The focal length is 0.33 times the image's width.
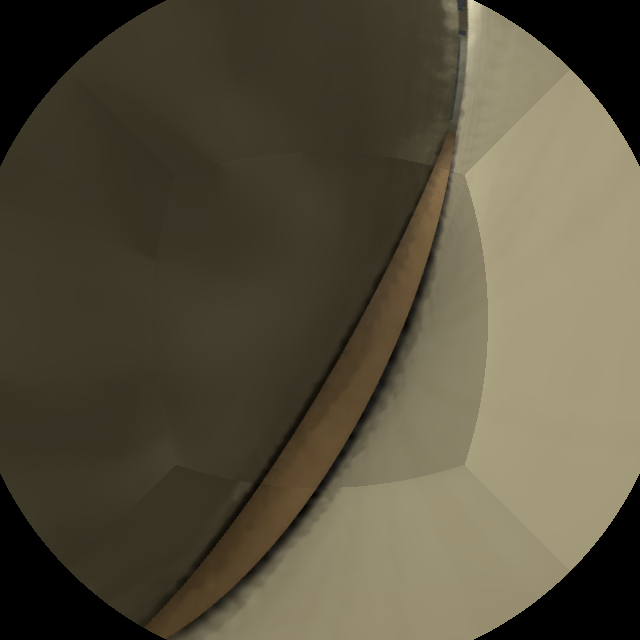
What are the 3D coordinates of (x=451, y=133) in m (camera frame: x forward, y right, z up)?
(2.724, 2.845, 4.035)

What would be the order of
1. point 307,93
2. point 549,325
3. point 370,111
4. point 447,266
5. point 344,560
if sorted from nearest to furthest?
point 549,325 < point 344,560 < point 307,93 < point 370,111 < point 447,266

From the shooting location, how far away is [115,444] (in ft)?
0.31

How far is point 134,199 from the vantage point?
0.228ft

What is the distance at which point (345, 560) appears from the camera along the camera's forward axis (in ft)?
0.30

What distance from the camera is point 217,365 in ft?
0.65

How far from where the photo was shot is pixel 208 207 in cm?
11.7

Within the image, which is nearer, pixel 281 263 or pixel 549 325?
pixel 549 325

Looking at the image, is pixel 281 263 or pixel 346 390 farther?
pixel 346 390

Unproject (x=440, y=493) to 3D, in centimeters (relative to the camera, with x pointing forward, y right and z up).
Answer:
(7.2, 6.2, -9.0)

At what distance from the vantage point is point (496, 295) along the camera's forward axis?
0.12 m

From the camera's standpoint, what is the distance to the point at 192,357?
162 millimetres

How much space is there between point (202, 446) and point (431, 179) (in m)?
2.11

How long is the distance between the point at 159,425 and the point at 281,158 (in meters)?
0.27

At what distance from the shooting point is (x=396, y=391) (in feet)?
1.24

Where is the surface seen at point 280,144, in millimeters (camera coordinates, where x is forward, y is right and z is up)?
(137, -34, 149)

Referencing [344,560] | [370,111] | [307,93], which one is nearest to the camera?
[344,560]

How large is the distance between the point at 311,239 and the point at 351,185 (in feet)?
0.41

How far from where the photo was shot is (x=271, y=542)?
43.1 centimetres

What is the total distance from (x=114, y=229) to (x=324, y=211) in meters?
0.24

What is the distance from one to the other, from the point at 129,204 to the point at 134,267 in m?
0.04

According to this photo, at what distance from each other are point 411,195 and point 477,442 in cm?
115.4

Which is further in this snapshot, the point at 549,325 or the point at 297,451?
the point at 297,451
